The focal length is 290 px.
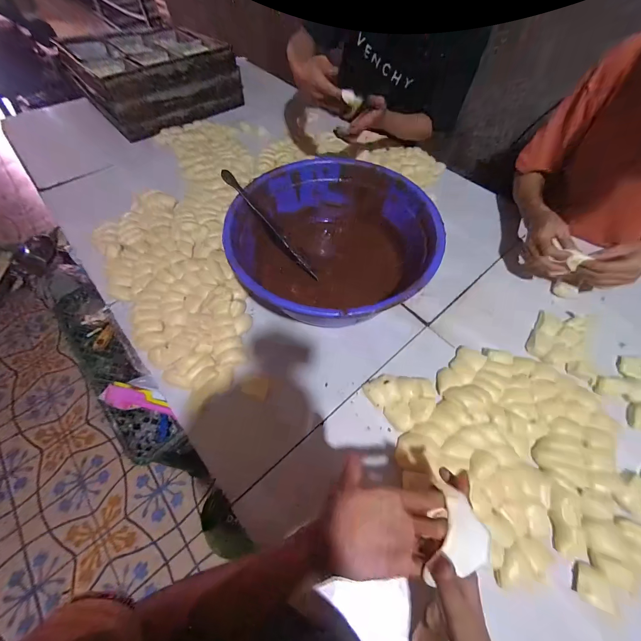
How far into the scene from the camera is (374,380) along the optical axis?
21.78 inches

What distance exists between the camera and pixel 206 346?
1.833 feet

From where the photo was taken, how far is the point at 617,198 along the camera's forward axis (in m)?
0.68

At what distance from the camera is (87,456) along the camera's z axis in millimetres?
1350

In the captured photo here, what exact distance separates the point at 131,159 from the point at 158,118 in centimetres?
17.9

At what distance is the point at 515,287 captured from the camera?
70.8 cm

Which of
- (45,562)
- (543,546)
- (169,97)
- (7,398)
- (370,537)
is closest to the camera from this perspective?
(370,537)

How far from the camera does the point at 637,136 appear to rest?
60.5cm

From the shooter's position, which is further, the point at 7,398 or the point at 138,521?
the point at 7,398

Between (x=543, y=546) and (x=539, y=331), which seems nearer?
(x=543, y=546)

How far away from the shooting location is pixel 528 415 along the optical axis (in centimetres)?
50.6

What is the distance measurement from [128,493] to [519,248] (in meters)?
1.77

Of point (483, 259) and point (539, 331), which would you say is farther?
point (483, 259)

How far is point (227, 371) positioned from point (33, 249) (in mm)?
1895

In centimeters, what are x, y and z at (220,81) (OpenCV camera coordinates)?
(-34.9, -83.2, 100.0)

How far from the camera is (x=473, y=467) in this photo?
0.47 meters

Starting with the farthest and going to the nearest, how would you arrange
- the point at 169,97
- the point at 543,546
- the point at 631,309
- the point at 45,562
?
the point at 45,562 → the point at 169,97 → the point at 631,309 → the point at 543,546

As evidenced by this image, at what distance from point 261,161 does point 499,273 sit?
29.09 inches

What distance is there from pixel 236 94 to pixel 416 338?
1116 mm

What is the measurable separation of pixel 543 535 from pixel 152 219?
39.59 inches

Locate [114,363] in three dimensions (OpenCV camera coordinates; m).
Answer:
(-0.553, 0.116, 0.772)

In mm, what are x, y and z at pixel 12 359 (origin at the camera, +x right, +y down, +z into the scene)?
(-1744, 220, 1628)

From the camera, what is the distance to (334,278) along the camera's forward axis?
80.1 cm
